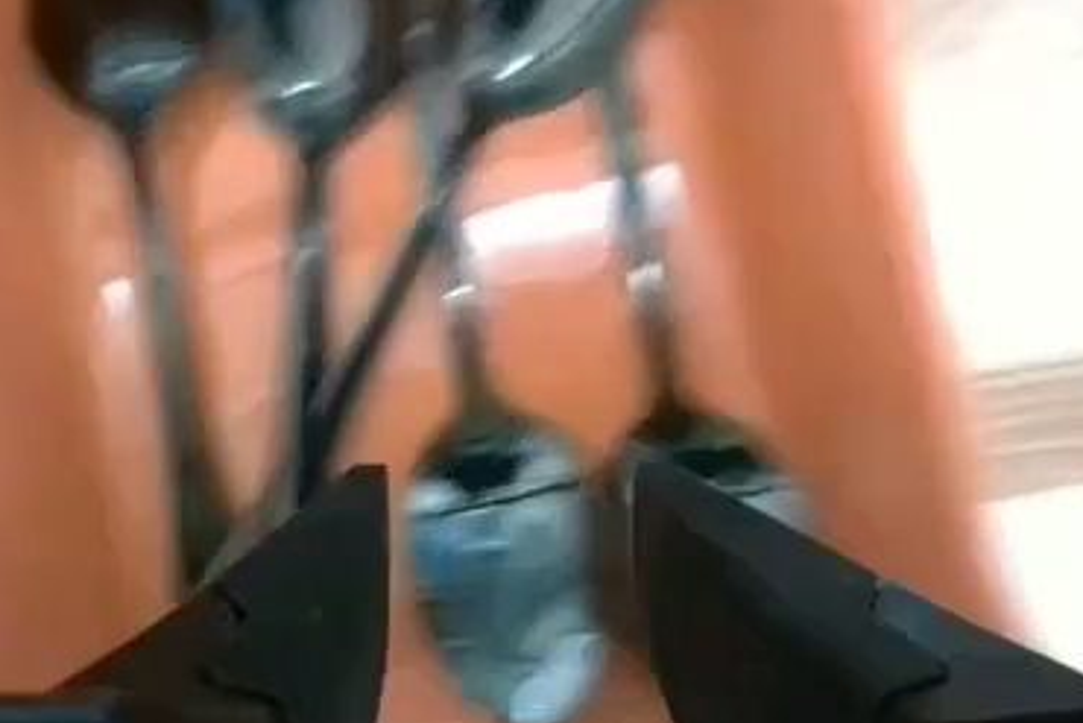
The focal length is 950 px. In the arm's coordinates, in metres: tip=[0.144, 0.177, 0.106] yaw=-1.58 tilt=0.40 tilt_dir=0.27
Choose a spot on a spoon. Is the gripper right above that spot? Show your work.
Spoon: pixel (112, 21)
Going straight down, the gripper lands at: (525, 447)
Gap right in the picture: about -0.095 m
Gap up in the picture: about 0.098 m
Picture right, in the arm's axes = (cos(yaw), sin(yaw)) = (cos(-1.58), sin(-1.58)) = (-0.009, -1.000)
Picture up, in the arm's axes = (-sin(yaw), cos(yaw)) = (1.000, -0.009)
Move = gap right * picture right + gap up * picture up = -0.095 * (-0.009, -1.000) + 0.098 * (1.000, -0.009) = (0.099, 0.094) m
Goal = tip + move = (0.144, 0.177) + (0.099, 0.094) = (0.243, 0.271) m
Distance to move = sqrt(0.099^2 + 0.094^2) = 0.137 m
Lined up (within 0.02 m)? 0.137 >= 0.02, so no
